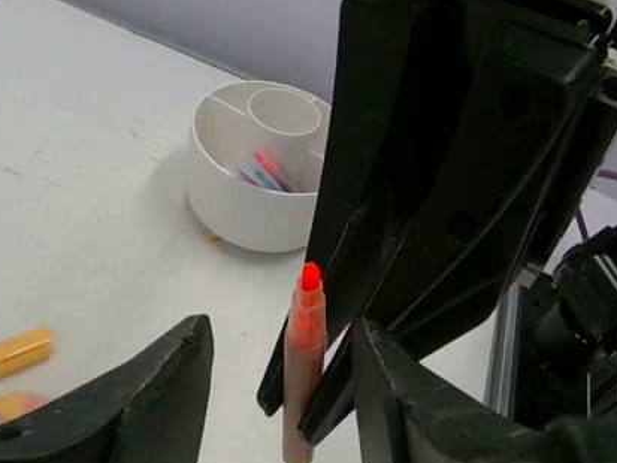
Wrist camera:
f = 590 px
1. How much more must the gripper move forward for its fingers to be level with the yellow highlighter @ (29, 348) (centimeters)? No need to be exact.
13 cm.
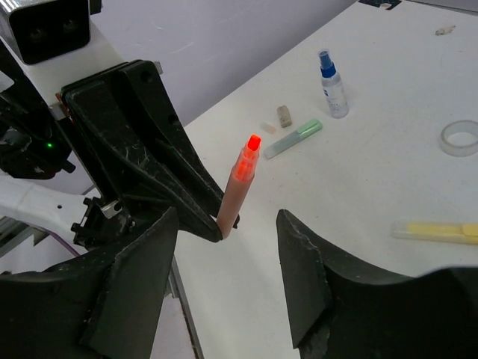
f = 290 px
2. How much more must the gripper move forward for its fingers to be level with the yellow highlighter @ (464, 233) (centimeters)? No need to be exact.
9 cm.
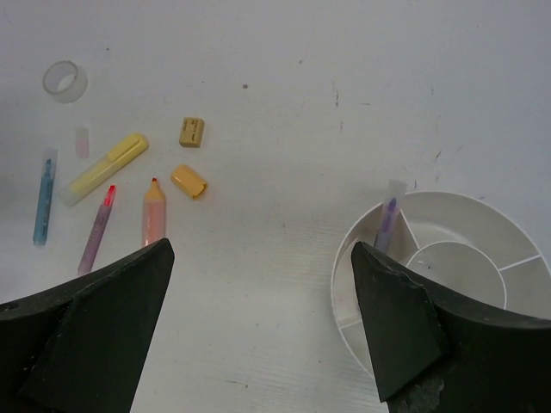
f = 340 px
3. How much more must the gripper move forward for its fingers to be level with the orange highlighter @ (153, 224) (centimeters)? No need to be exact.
13 cm.
